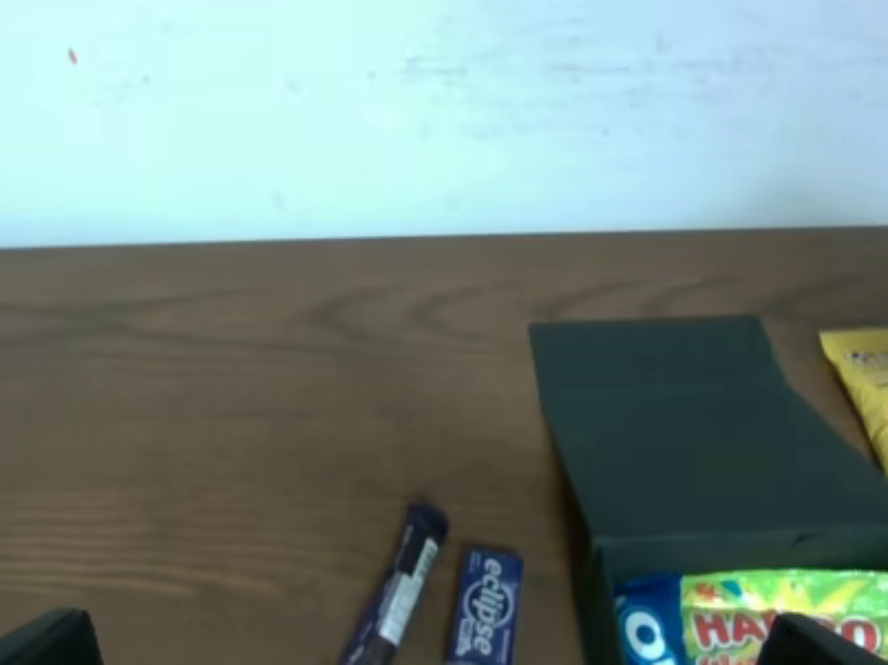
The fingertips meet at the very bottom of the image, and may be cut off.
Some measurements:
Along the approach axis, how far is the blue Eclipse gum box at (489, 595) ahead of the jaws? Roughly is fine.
About 11 inches.
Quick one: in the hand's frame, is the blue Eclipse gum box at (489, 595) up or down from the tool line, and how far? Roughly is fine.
9 inches down.
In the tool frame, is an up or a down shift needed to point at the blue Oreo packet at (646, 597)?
Down.
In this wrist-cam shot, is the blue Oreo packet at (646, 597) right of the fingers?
Yes.
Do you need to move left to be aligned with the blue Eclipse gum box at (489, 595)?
No.
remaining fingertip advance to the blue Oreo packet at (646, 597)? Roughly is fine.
About 11 inches.
